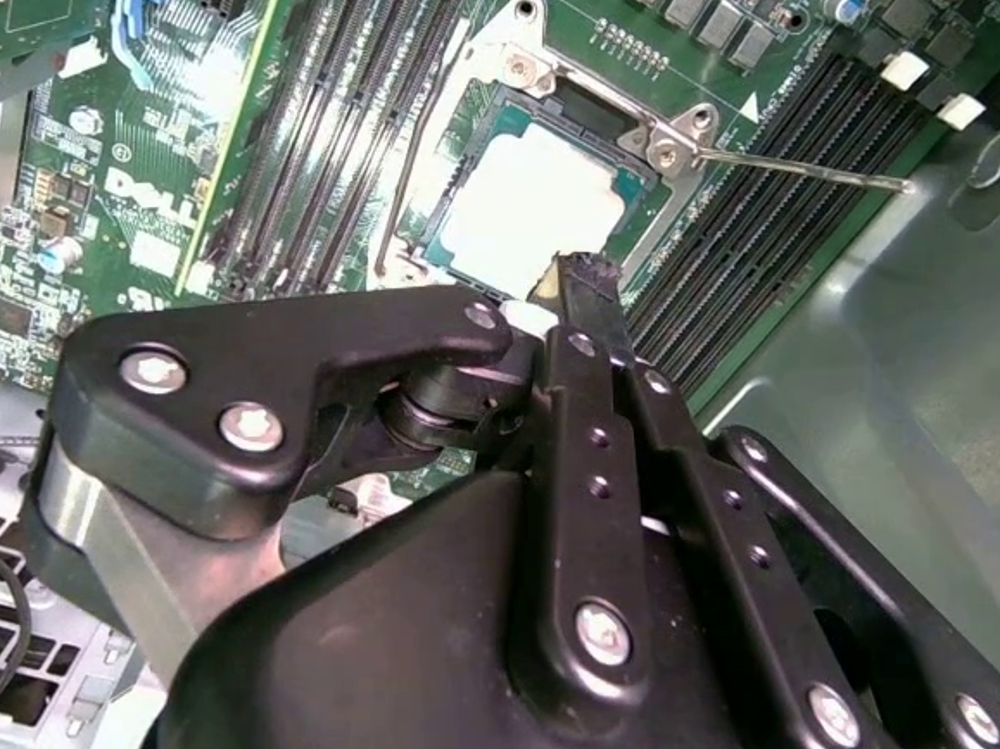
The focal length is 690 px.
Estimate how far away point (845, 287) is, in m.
0.211
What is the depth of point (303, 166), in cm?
19.1
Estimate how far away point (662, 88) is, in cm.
18.3
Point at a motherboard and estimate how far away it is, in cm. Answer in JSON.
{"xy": [294, 113], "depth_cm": 18.3}
